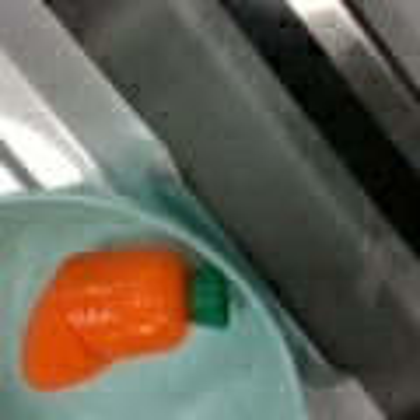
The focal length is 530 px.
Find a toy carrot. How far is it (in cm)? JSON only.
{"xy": [113, 309], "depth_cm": 15.8}
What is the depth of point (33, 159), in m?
0.182
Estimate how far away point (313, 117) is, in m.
0.175
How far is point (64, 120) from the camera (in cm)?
17.7
